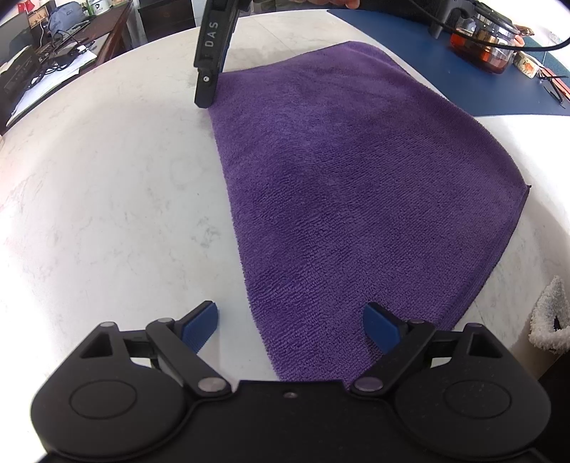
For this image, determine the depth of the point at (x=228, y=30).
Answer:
14.2 centimetres.
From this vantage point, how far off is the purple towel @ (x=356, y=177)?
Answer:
18.1 centimetres.
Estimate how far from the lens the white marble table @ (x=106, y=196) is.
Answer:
19.0 centimetres.
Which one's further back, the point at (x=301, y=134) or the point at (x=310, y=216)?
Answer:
The point at (x=301, y=134).
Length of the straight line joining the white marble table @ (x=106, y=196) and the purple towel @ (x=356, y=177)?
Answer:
20.7 centimetres.
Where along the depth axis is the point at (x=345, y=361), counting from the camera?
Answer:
13.2 centimetres.
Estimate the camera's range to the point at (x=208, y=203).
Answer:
18.5 centimetres.
